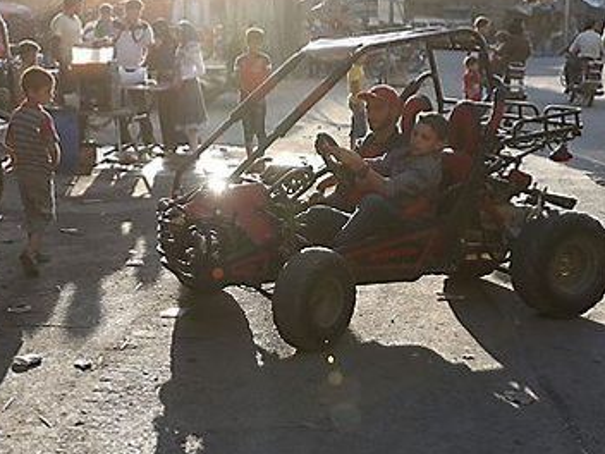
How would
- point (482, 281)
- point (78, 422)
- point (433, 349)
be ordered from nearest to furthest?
point (78, 422) < point (433, 349) < point (482, 281)

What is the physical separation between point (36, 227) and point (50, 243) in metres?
1.22

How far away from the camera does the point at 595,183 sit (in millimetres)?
13093

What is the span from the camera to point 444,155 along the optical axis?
7.03 m

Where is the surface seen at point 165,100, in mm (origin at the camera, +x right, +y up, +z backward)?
(-1769, 1631, -15264)

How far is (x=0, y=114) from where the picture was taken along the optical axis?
15125mm

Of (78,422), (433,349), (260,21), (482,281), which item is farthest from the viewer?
(260,21)

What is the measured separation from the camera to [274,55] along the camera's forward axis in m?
34.0

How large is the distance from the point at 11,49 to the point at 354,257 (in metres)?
11.4

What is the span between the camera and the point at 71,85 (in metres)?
16.5

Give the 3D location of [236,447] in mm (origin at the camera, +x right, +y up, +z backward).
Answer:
(-287, -961, -5073)

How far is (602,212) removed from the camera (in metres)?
11.2

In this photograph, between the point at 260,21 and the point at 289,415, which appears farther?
the point at 260,21

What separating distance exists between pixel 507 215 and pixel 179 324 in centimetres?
213

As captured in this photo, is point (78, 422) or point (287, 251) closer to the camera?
point (78, 422)

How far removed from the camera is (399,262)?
6.94 m

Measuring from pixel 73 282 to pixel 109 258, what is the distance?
854 mm

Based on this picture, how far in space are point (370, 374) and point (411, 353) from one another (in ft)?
1.52

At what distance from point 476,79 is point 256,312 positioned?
5510mm

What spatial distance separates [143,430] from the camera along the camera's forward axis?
17.3 ft

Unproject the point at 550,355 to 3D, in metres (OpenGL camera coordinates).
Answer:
(1.37, -0.71, -6.44)

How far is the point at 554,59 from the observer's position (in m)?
48.0

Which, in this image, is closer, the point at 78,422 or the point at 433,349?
the point at 78,422
